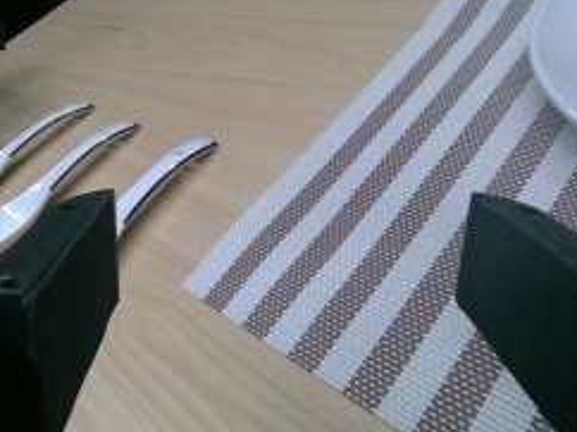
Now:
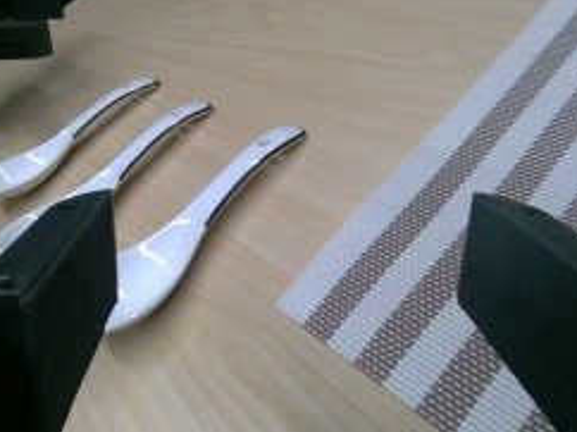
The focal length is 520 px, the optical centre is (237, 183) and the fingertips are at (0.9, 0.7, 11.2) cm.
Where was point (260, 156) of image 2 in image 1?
[175, 163]
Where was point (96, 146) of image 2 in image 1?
[31, 165]
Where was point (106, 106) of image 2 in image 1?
[42, 127]
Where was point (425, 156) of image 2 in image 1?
[312, 157]
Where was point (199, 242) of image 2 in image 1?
[117, 237]
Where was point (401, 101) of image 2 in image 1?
[297, 114]
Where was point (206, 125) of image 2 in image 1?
[132, 141]
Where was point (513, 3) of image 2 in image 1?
[392, 33]
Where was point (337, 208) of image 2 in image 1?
[238, 204]
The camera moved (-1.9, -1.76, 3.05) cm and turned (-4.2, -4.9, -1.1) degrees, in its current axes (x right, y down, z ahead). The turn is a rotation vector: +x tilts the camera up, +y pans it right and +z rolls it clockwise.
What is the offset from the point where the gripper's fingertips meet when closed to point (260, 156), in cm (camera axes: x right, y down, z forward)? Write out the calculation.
In image 1: (175, 163)
Lens distortion: small
Without the rotation = (175, 163) rotated by (4.2, 4.9, 1.1) degrees = (220, 124)
Disparity in x = 220 - 260 = -40 px
Pixels from centre = 220 - 237 = -17 px
Depth = (focal length · move right - pixels from centre · move ahead) / disparity = (520 · (-1.9) - (-17) · 3.05) / (-40) = (-988 - (-51.85)) / (-40) = -936.15 / (-40) = 23.4 cm
Right of the camera = (x - centre x) · depth / focal length = (260 - 237) · 23.4 / 520 = 1.0 cm
Down from the camera = (y - centre y) · depth / focal length = (156 - 183) · 23.4 / 520 = -1.2 cm
From the fingertips = (right, down, depth) - fingertips = (1.0, -1.2, 23.4) - (0.9, 0.7, 11.2) = (0.1, -1.9, 12.2) cm
Between the fingers? no
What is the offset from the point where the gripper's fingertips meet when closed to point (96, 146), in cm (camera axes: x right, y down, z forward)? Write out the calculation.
In image 1: (31, 165)
Lens distortion: small
Without the rotation = (31, 165) rotated by (4.2, 4.9, 1.1) degrees = (81, 124)
Disparity in y = 124 - 146 = -22 px
Pixels from centre = 124 - 183 = -59 px
Depth = (focal length · move down - pixels from centre · move ahead) / disparity = (520 · (-1.76) - (-59) · 3.05) / (-22) = (-915.2 - (-179.95)) / (-22) = -735.25 / (-22) = 33.4 cm
Right of the camera = (x - centre x) · depth / focal length = (96 - 237) · 33.4 / 520 = -9.1 cm
Down from the camera = (y - centre y) · depth / focal length = (146 - 183) · 33.4 / 520 = -2.4 cm
From the fingertips = (right, down, depth) - fingertips = (-9.1, -2.4, 33.4) - (0.9, 0.7, 11.2) = (-10.0, -3.1, 22.2) cm
Between the fingers? no
